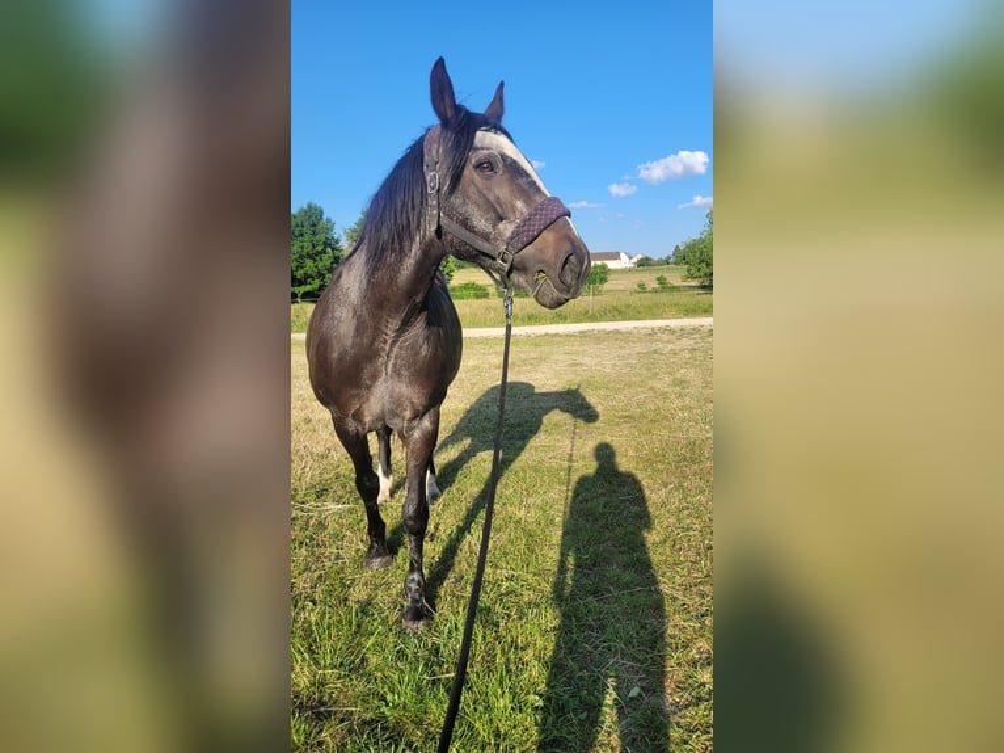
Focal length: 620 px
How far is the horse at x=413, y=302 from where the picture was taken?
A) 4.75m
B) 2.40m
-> B)
